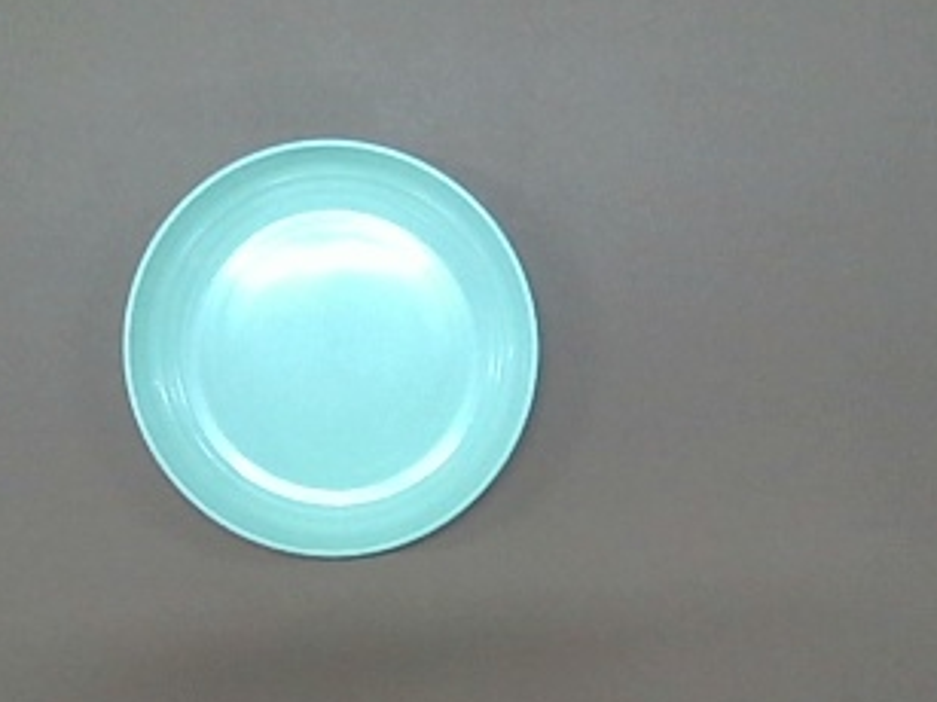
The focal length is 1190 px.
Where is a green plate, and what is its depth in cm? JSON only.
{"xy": [328, 334], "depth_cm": 58.5}
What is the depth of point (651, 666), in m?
0.614
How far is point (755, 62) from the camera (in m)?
0.572
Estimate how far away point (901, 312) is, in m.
0.589
